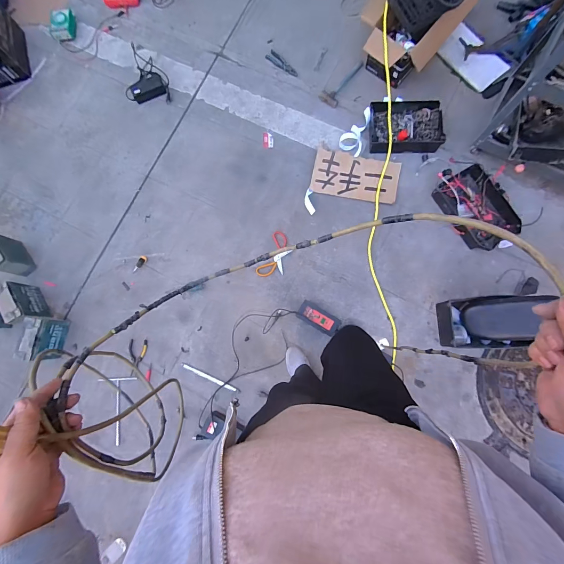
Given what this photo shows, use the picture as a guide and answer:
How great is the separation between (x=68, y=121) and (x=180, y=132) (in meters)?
0.550

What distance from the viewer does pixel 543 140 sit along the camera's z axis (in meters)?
1.185

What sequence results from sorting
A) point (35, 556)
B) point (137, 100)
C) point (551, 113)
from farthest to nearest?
point (137, 100)
point (551, 113)
point (35, 556)

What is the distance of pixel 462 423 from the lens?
4.018 ft

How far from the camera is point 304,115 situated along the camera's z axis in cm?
146.3

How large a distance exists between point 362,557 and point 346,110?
161.7cm

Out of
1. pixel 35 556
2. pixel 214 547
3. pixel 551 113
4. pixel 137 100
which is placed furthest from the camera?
pixel 137 100

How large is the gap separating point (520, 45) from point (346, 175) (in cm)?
102.5

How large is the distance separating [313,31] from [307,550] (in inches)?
77.67

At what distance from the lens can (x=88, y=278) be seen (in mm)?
1329

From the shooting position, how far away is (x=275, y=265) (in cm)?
133.2

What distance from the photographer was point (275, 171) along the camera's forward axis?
4.714ft

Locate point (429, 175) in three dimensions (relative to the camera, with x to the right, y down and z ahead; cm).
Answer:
(67.3, -48.3, 137.4)

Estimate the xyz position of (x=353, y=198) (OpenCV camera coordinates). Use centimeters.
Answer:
(32.9, -38.3, 138.0)

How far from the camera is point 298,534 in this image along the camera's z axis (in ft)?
0.566

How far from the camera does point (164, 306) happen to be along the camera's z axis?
1.298m

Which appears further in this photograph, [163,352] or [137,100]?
[137,100]

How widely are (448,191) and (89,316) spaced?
1650mm

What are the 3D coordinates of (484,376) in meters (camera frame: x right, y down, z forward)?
(0.820, 0.382, 1.196)

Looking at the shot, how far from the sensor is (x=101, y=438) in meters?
1.188

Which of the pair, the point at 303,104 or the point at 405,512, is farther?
the point at 303,104

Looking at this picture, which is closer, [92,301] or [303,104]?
[92,301]

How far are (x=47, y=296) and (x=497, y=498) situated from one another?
1602 millimetres
